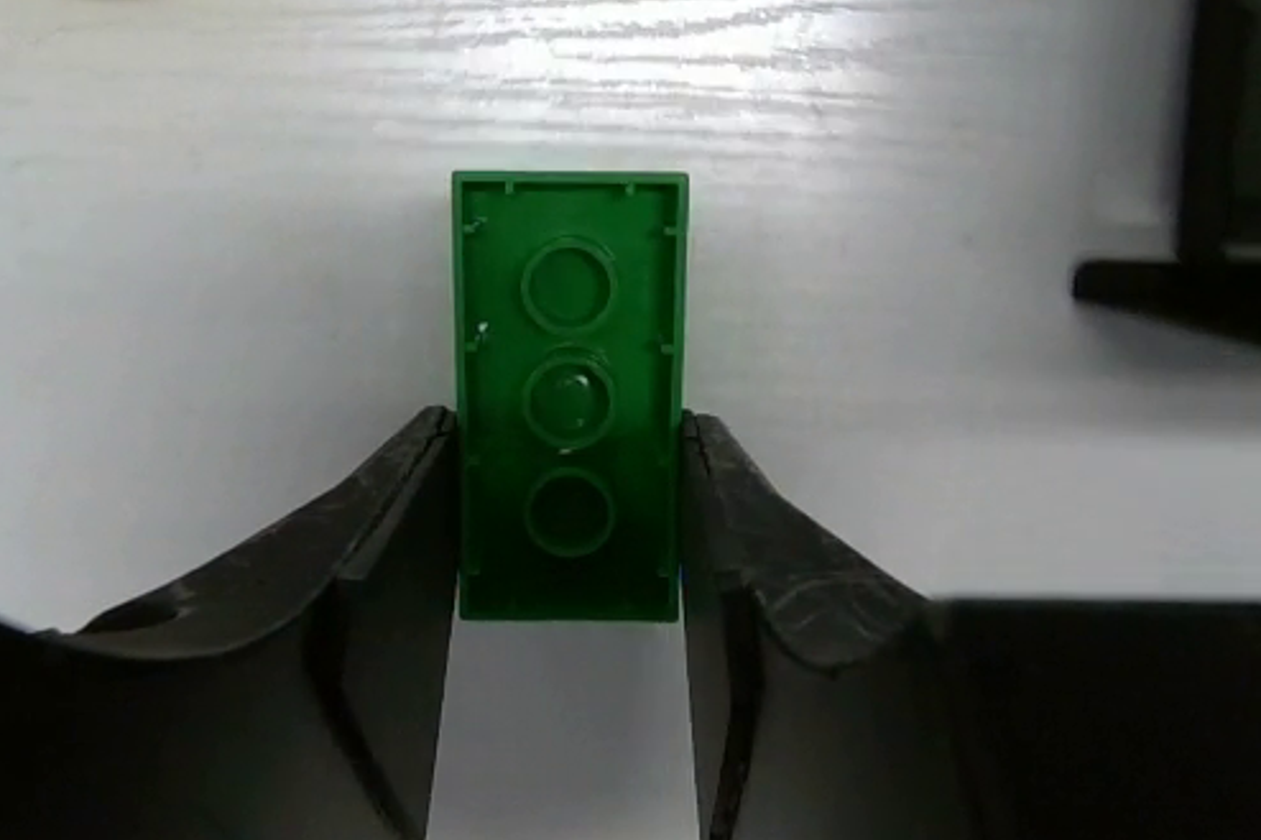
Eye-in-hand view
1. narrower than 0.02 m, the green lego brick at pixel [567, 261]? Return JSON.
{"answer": false}
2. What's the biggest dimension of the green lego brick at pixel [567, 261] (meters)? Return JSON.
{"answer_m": 0.063}
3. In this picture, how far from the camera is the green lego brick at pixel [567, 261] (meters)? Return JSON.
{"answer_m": 0.138}
